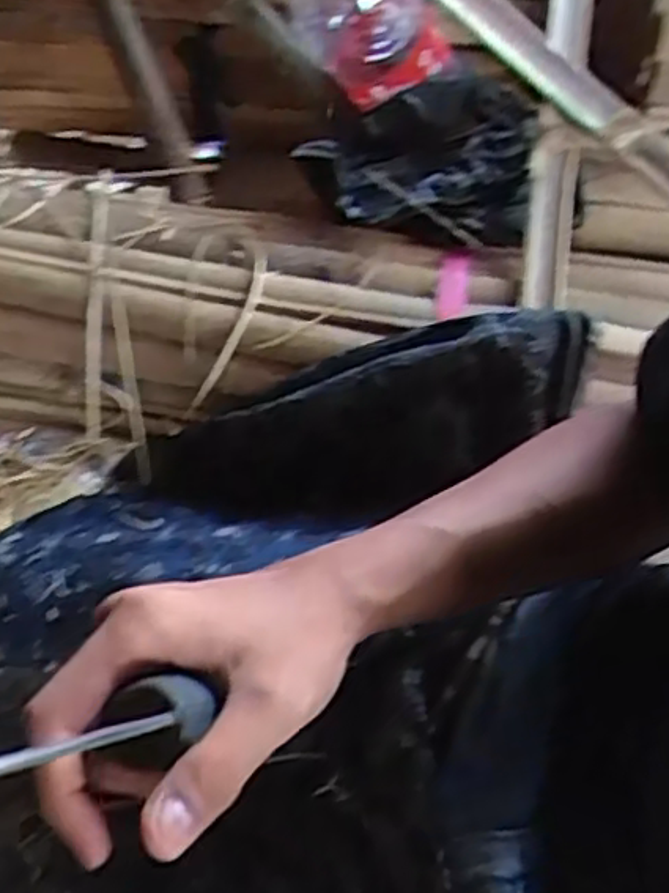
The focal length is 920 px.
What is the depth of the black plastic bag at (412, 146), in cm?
70.5
